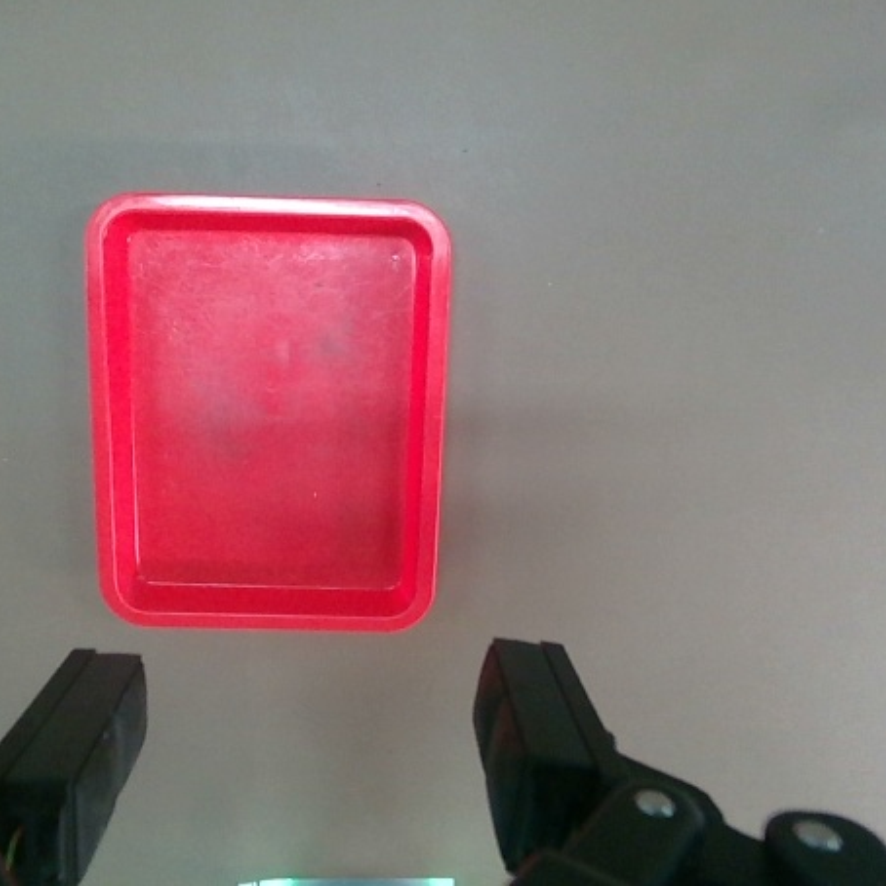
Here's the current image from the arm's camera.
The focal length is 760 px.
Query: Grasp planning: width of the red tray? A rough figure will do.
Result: Approx. 26 cm.
